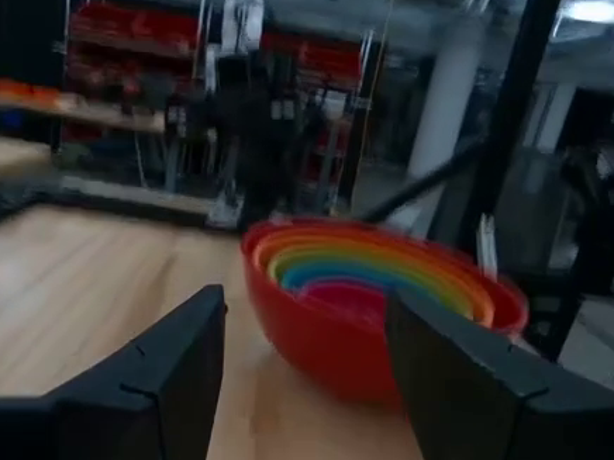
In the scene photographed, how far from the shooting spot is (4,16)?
10.990 feet

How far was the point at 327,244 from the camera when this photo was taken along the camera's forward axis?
52.0cm

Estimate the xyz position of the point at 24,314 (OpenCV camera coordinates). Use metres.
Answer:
(-0.277, 0.083, 0.424)

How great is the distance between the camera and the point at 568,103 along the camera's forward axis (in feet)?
14.55

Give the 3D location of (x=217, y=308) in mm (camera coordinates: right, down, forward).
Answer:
(-18, 16, 90)

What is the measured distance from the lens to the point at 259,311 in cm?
38.8

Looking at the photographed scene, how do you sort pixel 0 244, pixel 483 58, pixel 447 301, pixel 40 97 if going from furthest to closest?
pixel 483 58, pixel 40 97, pixel 0 244, pixel 447 301

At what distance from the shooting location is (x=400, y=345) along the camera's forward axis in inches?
3.88

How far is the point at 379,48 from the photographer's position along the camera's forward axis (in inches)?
176.15

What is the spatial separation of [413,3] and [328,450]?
4.77 m

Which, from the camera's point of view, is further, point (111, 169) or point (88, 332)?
point (111, 169)

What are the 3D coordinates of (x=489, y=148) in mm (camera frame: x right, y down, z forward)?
(281, -126, 726)

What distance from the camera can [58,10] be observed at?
140.20 inches

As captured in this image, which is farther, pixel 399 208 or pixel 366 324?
pixel 399 208

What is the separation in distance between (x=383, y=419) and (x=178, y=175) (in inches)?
128.53

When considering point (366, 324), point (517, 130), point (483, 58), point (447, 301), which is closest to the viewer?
point (366, 324)

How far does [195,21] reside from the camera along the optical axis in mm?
3678

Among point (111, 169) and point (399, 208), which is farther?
point (111, 169)

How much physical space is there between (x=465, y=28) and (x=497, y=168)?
4.28 metres

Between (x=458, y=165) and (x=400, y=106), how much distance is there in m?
4.11

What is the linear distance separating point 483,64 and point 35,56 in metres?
3.99

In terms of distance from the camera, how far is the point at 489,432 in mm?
69

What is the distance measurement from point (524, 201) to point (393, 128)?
2792mm
